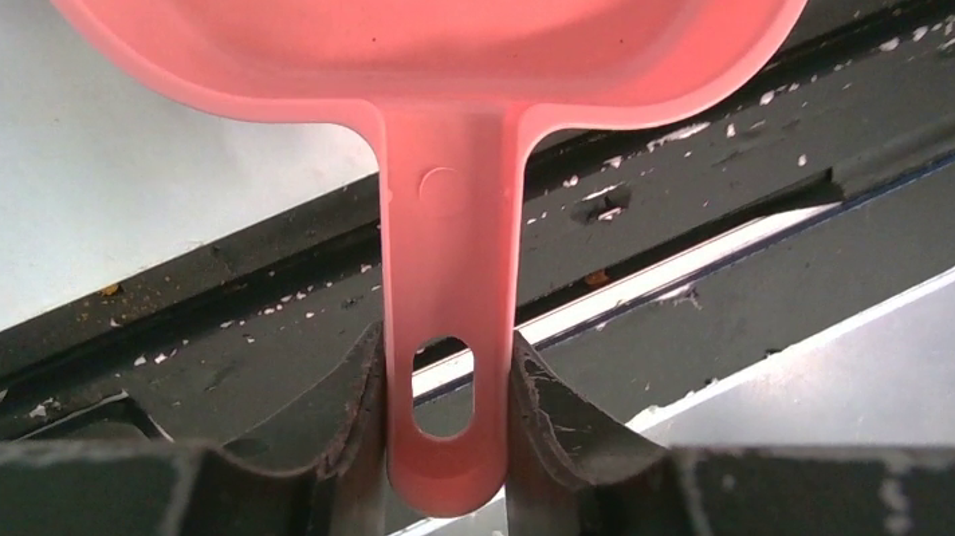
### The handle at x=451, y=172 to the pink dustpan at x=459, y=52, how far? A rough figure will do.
Around 3 centimetres

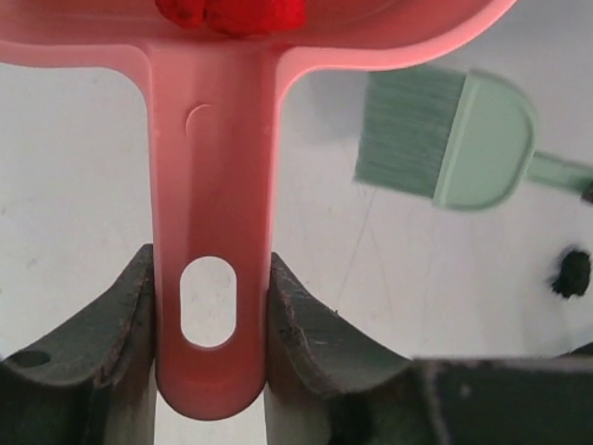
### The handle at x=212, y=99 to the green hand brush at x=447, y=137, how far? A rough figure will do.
Around 30 centimetres

